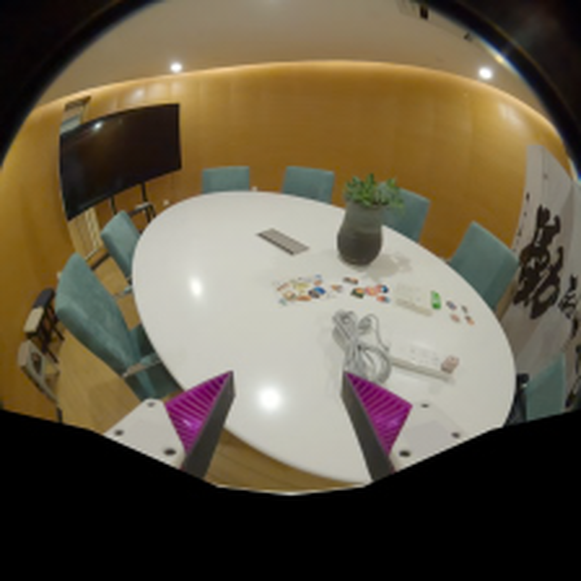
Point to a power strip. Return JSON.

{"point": [429, 359]}

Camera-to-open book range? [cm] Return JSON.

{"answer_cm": null}

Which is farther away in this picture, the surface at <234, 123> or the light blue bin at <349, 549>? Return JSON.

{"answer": null}

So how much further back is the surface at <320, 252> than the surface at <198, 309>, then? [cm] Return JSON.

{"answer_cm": 32}

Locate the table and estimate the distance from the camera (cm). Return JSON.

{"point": [221, 312], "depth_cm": 73}

